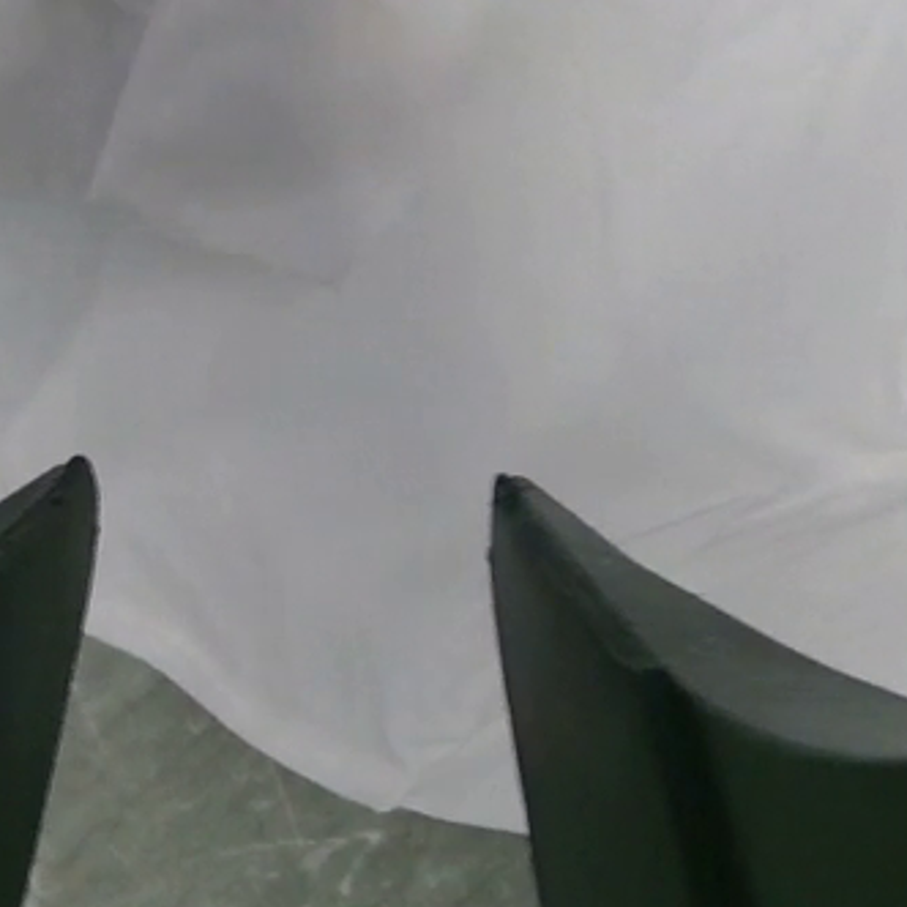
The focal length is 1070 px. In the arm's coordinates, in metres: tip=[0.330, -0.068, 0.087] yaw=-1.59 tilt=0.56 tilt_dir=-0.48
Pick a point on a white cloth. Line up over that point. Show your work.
White cloth: at (667, 116)
Spot straight below the gripper: (206, 316)
Offset right in the picture ≈ 0.101 m
Offset up in the picture ≈ 0.037 m
Picture right, in the arm's axes = (cos(yaw), sin(yaw)) = (cos(-1.59), sin(-1.59)) = (-0.019, -1.000)
Picture up, in the arm's axes = (-sin(yaw), cos(yaw)) = (1.000, -0.019)
Move = offset right * picture right + offset up * picture up = 0.101 * (-0.019, -1.000) + 0.037 * (1.000, -0.019) = (0.035, -0.102) m
Target = tip + move = (0.330, -0.068) + (0.035, -0.102) = (0.365, -0.170) m
Distance to move = sqrt(0.035^2 + (-0.102)^2) = 0.108 m
Lined up to begin with (within 0.02 m)? 0.108 >= 0.02, so no
